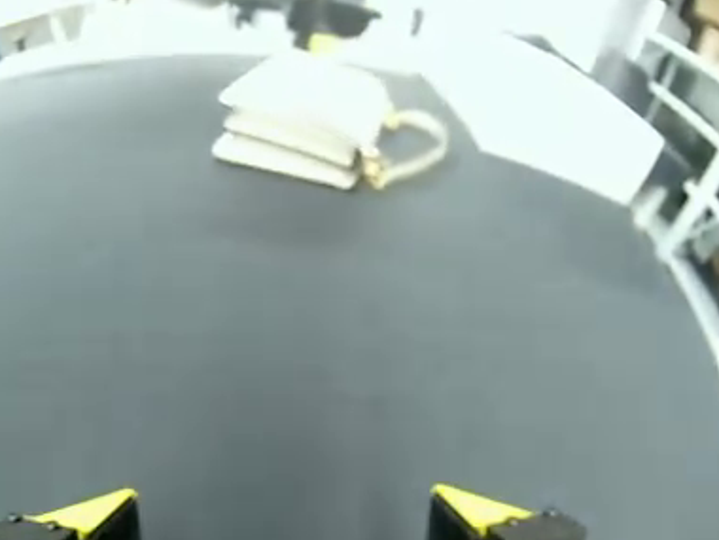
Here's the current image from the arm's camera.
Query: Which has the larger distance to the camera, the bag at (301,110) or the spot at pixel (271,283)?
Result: bag at (301,110)
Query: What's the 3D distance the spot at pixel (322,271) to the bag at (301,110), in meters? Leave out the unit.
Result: 0.159
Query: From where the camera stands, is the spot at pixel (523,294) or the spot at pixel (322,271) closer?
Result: spot at pixel (322,271)
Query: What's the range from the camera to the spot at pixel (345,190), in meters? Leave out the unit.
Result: 0.359
